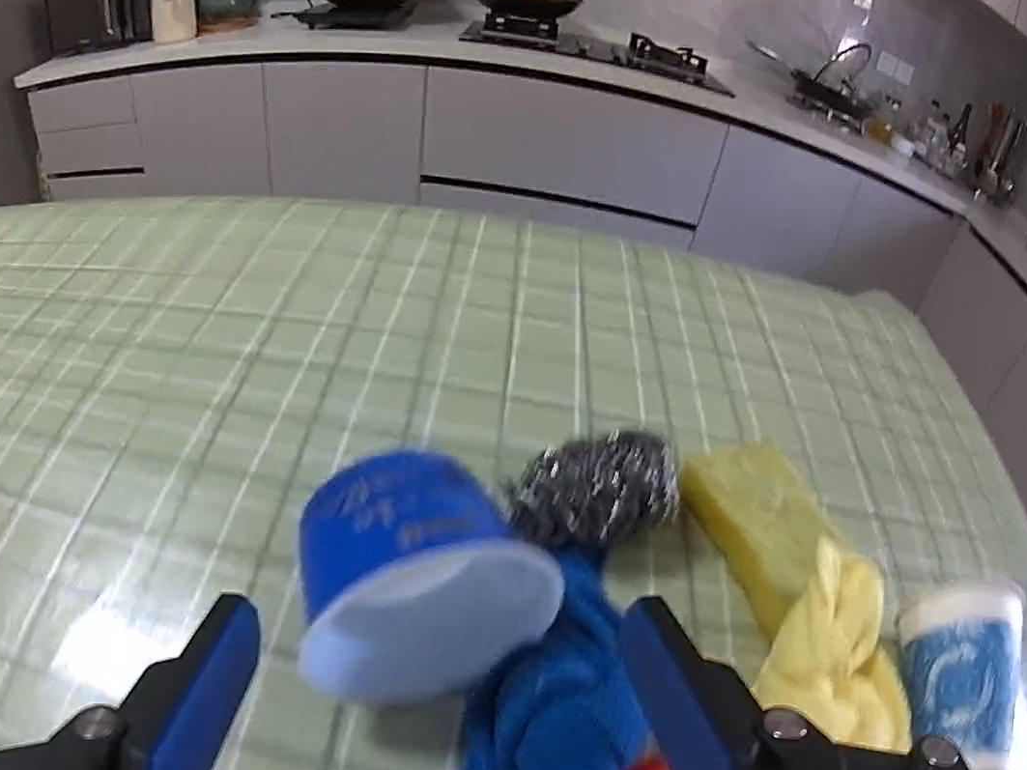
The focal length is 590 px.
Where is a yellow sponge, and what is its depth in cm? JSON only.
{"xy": [743, 495], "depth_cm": 23.7}
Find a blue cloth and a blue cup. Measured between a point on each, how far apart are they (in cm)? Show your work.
Blue cloth: at (556, 730), depth ≈ 15.8 cm
Blue cup: at (421, 591), depth ≈ 15.5 cm
Gap in the image plane ≈ 6.0 cm
Depth gap = 15.8 − 15.5 = 0.3 cm
Straight-line distance = √(gap in the image plane² + depth gap²) = √(6.0² + 0.3²) = 6.0 cm
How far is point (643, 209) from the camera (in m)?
1.385
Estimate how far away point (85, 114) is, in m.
1.346
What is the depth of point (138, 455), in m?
0.260
